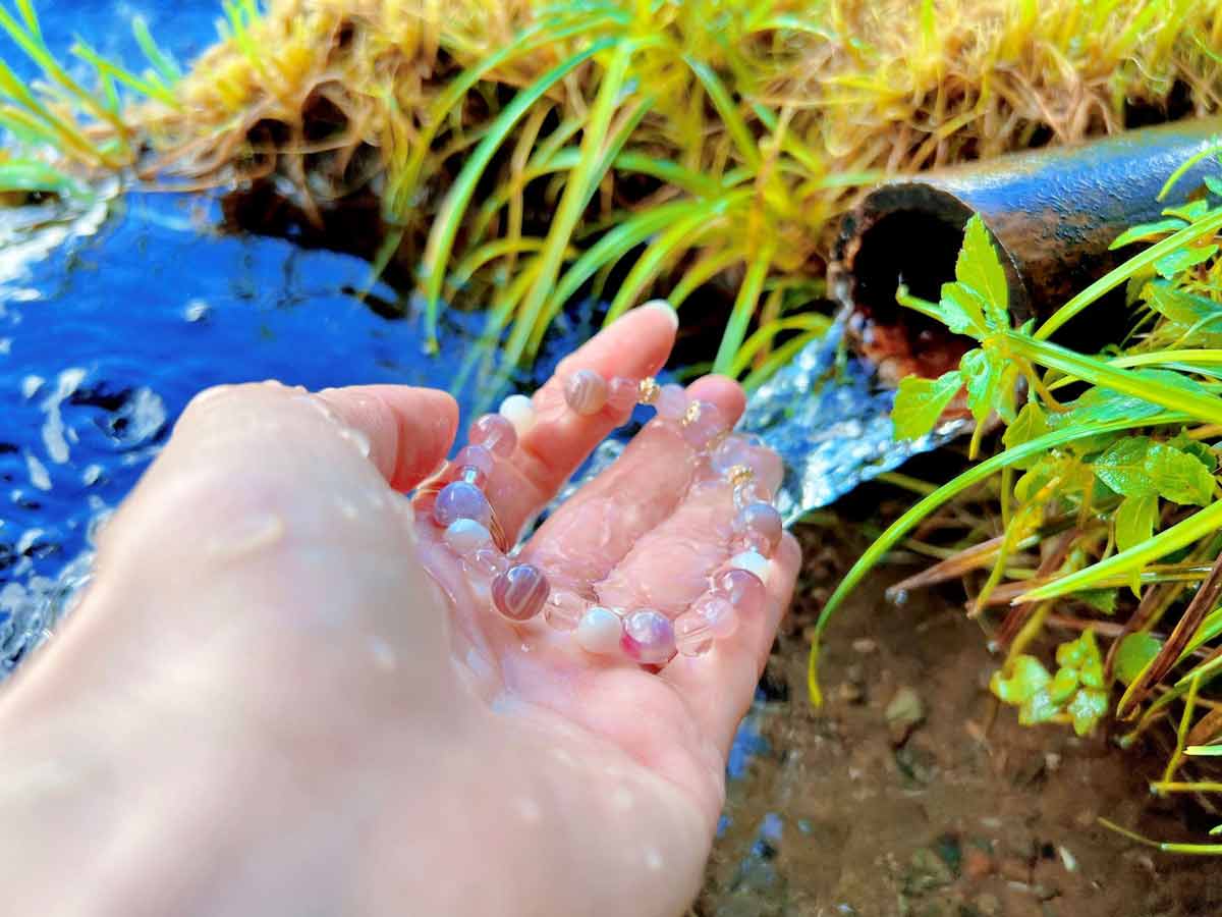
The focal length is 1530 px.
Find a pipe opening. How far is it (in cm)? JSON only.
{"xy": [923, 276], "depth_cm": 66.0}
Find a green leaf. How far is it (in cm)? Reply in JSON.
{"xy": [984, 273], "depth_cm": 45.0}
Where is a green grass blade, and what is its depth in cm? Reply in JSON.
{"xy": [939, 501], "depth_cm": 49.3}
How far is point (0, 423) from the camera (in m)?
0.655
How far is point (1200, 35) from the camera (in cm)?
67.0
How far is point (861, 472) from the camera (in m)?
0.661
